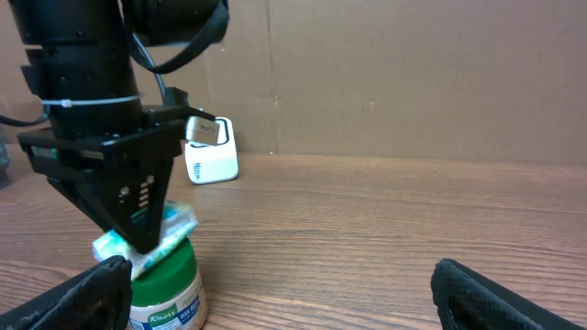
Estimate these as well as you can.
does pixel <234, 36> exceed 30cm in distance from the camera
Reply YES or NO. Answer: YES.
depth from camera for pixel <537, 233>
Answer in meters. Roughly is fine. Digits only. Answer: 0.38
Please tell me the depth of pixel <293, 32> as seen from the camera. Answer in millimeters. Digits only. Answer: 555
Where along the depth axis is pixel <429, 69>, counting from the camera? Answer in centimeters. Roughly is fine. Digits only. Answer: 53
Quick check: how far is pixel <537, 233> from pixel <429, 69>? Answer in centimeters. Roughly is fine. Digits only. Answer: 31
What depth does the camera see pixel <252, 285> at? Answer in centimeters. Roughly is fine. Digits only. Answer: 33
